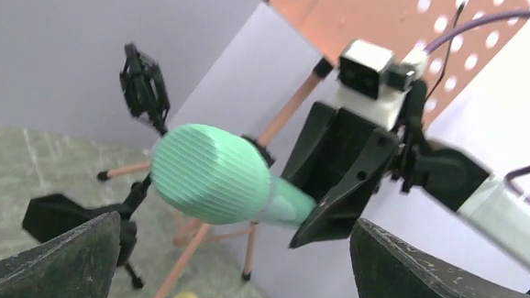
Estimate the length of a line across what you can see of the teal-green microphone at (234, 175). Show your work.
True size ≈ 4.0 cm
Opposite edges: (216, 224), (248, 142)
Apparent size = √((248 − 216)² + (224 − 142)²) = 88 px
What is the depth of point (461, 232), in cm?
74.5
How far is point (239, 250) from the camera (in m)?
0.924
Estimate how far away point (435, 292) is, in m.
0.082
